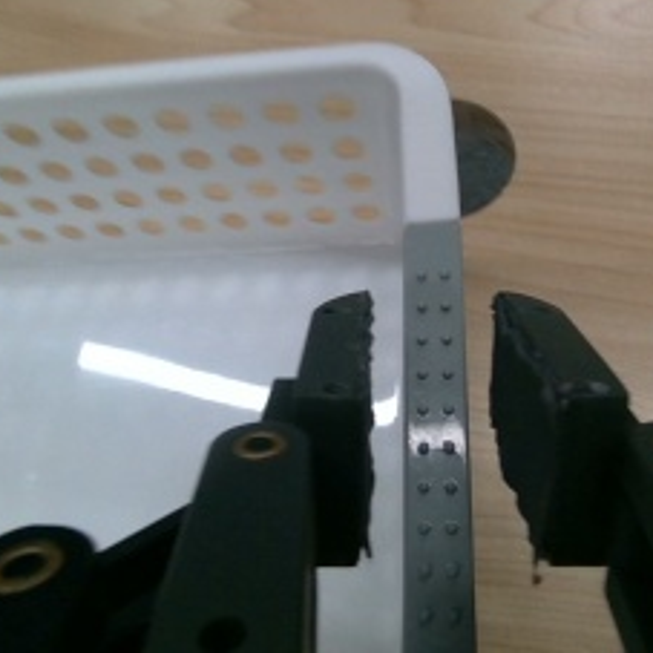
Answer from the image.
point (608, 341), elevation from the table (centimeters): 0.0
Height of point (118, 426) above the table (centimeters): 2.2
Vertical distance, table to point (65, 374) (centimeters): 2.6
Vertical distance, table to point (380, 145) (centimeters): 4.5
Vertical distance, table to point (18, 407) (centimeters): 2.6
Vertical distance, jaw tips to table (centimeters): 7.4
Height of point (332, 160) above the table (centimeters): 4.1
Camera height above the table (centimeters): 18.1
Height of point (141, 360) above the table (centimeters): 2.2
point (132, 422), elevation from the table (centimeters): 2.1
